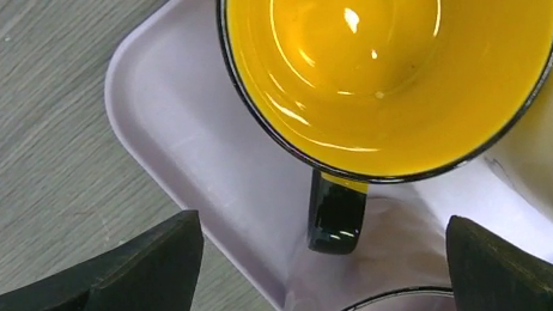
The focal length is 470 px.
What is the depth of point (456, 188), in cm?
22.6
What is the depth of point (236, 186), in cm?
21.7
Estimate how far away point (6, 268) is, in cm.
22.5
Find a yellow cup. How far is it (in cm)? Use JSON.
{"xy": [392, 11], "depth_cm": 17.6}
